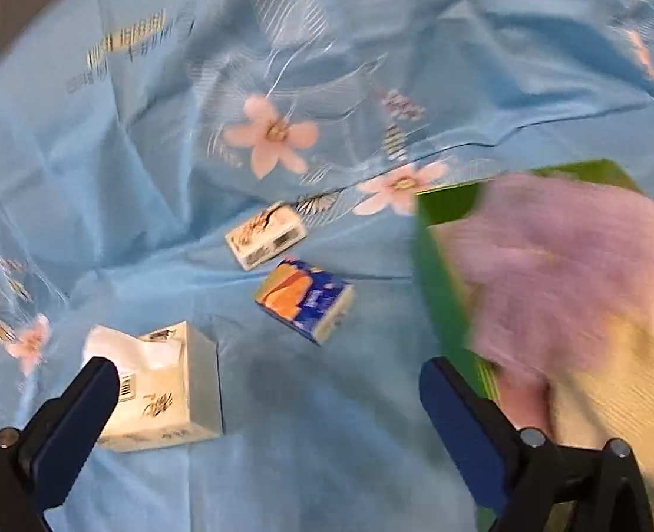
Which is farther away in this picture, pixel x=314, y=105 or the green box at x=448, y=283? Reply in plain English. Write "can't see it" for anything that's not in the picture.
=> Pixel x=314, y=105 sits farther back.
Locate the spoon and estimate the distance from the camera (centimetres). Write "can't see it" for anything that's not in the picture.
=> can't see it
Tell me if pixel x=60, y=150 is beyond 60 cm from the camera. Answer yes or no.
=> no
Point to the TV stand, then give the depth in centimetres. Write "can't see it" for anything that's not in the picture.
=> can't see it
